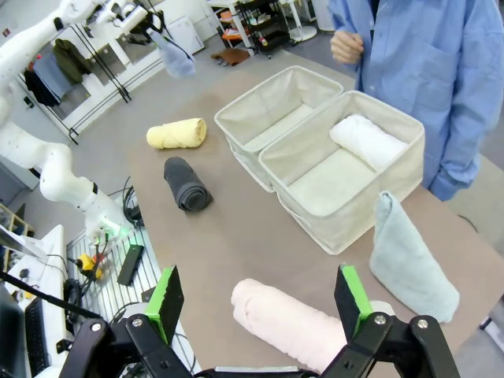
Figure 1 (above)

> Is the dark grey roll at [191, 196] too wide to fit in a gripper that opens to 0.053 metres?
Yes.
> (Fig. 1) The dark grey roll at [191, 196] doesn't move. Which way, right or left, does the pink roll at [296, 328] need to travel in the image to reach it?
Left.
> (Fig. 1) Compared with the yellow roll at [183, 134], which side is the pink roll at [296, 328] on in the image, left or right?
Right.
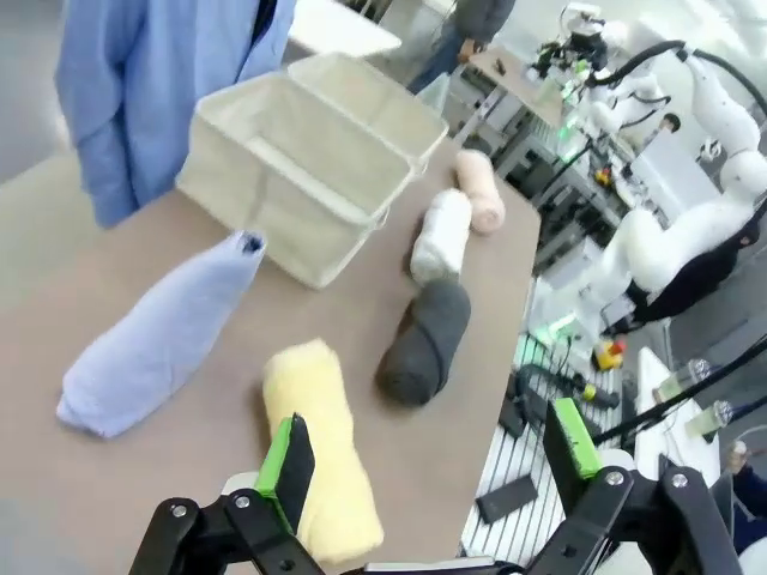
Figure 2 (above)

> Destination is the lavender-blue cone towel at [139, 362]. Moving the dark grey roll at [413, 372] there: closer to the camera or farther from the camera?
Closer.
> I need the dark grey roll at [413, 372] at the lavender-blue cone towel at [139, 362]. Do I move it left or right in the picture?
Left.
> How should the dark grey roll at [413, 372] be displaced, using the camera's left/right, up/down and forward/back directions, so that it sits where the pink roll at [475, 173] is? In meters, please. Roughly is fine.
Right: 0.17 metres, then up: 0.36 metres, then forward: 0.41 metres.
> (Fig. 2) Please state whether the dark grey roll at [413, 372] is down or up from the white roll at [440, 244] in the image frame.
Down.
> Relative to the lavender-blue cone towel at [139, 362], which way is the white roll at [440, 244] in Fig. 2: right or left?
Right.
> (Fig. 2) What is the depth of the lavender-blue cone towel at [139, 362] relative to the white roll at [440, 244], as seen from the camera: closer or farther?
Closer.
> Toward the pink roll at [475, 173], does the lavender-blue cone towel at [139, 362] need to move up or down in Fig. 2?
Up.
